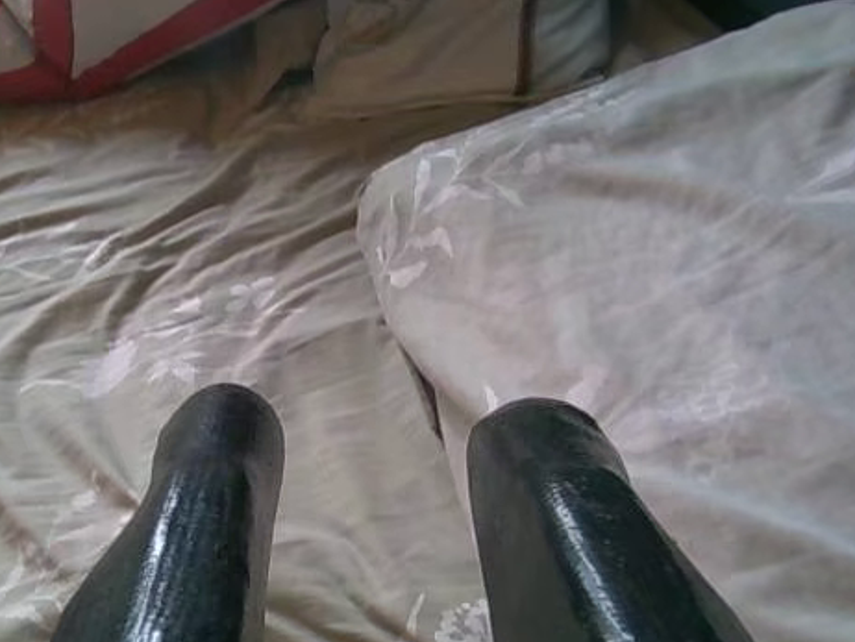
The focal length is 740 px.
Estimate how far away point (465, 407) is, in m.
0.408
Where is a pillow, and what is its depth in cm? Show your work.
Position in the image: (430, 26)
Edges: (326, 35), (607, 35)
Apparent span = 607 - 326 = 281 px
Physical span ~ 26.8 cm
Distance from the camera = focal length * physical span / apparent span = 740 * 26.8 / 281 = 70.6 cm
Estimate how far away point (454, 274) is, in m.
0.451
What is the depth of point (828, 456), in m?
0.314
